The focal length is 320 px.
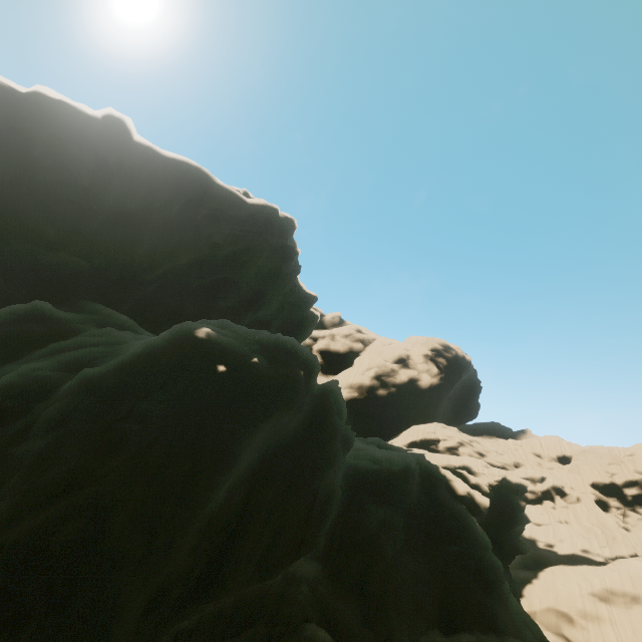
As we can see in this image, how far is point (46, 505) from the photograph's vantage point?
27.0 feet

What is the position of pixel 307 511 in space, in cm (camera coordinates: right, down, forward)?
(-64, 902, 1523)

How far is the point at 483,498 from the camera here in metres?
26.0

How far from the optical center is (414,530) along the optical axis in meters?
21.0

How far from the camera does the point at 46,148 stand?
2548 cm

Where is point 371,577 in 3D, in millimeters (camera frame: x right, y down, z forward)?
(2752, 13923, 17438)

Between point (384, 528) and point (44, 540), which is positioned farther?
point (384, 528)

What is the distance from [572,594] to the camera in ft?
114

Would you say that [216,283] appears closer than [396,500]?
No

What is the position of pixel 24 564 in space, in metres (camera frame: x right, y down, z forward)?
(-7.07, 5.80, 7.65)

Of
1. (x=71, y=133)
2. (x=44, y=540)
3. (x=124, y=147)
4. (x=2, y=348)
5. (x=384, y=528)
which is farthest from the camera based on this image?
(x=124, y=147)

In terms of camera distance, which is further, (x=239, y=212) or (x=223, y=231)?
(x=239, y=212)

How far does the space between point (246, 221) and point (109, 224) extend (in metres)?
12.6

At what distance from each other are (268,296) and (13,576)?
32.8 metres

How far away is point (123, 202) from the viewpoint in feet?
95.2

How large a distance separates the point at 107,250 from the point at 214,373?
2203 cm

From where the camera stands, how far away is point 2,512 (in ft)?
26.2

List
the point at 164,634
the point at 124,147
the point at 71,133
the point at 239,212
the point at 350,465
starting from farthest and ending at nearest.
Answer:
the point at 239,212
the point at 124,147
the point at 71,133
the point at 350,465
the point at 164,634

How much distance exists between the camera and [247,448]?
12.9 m

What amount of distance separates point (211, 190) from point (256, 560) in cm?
3014

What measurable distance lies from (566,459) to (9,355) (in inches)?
3141

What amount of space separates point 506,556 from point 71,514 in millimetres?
36575

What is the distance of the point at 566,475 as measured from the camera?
2045 inches
